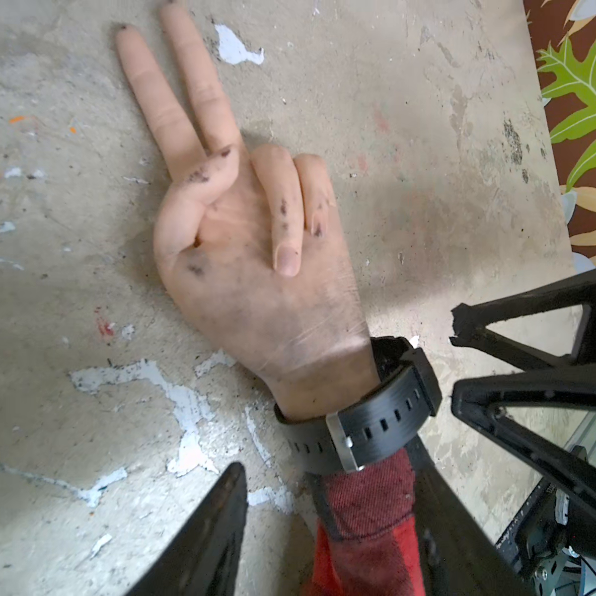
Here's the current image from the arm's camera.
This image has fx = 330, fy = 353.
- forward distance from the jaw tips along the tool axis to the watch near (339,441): 28 mm
